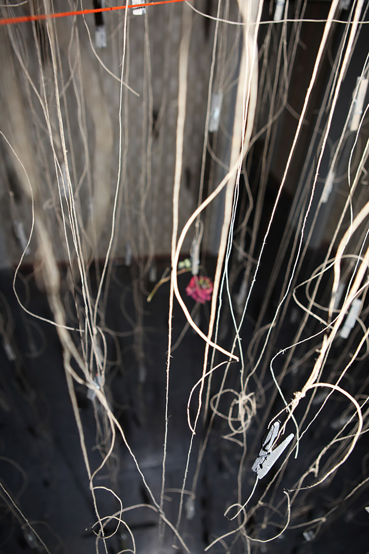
Please tell me how long the white clothespin near (270, 451) is.
6.6 centimetres.
how far away is the white clothespin near (270, 451) from the camera in this shot
52.1 centimetres.
